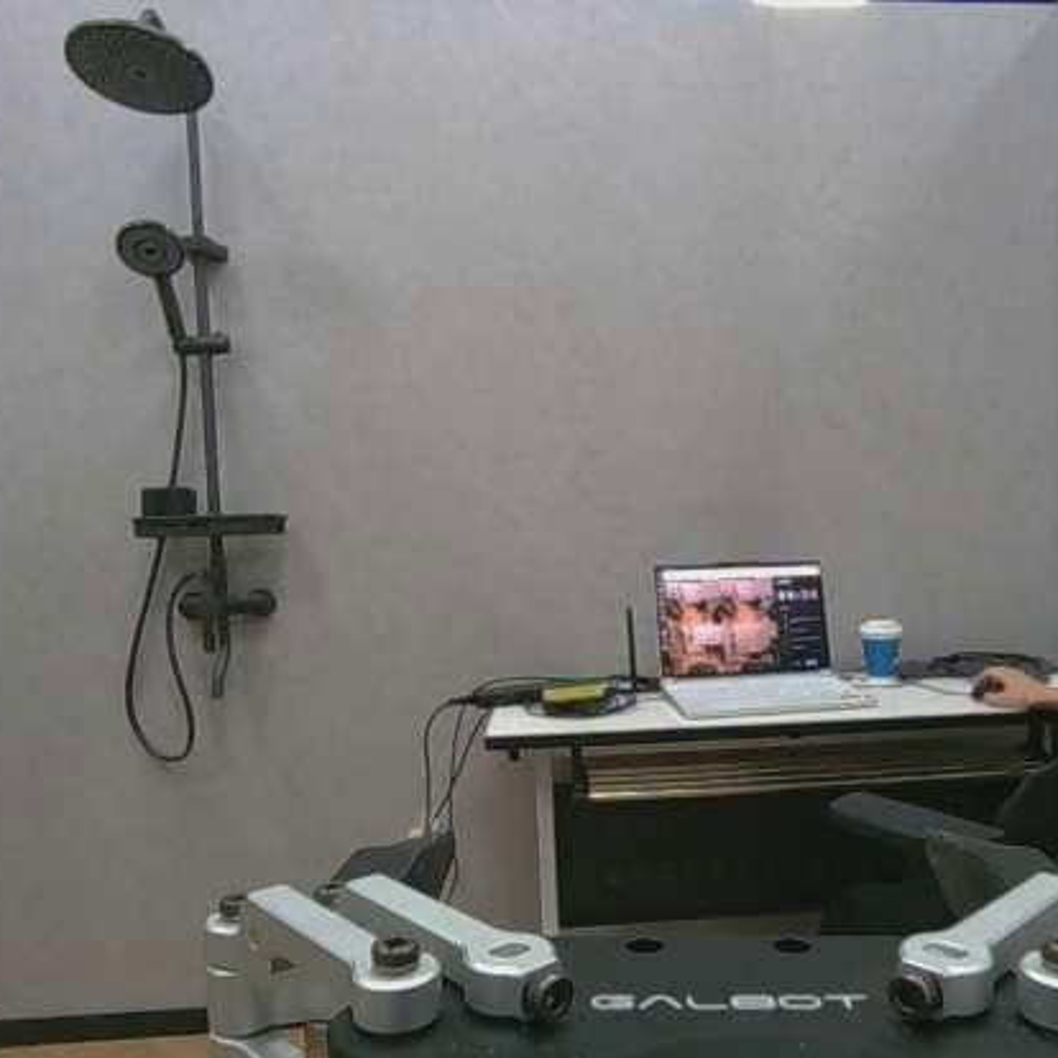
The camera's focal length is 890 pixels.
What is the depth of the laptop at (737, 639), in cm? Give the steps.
Physical span ≈ 33.9 cm
Edges: (659, 645), (827, 633)
Span in the image = sqrt((827 - 659)^2 + (645 - 633)^2) = 168 px
Depth = focal length * physical span / span in the image = 890 * 33.9 / 168 = 179.6 cm
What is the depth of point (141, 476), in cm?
174.7
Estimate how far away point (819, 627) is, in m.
1.764
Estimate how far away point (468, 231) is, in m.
1.799
